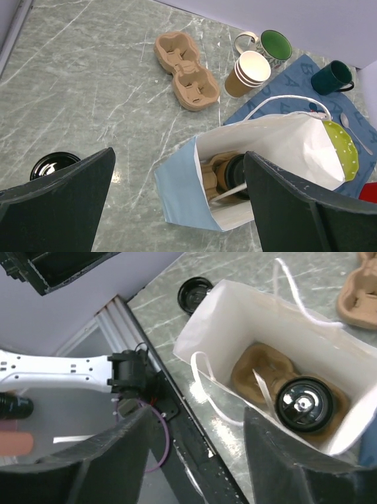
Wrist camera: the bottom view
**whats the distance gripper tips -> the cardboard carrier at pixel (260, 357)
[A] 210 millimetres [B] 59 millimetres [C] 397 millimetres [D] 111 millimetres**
[C]

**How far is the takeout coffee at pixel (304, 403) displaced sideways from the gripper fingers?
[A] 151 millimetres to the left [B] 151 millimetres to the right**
[B]

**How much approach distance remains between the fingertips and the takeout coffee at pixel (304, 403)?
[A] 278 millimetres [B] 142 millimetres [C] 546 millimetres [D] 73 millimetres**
[B]

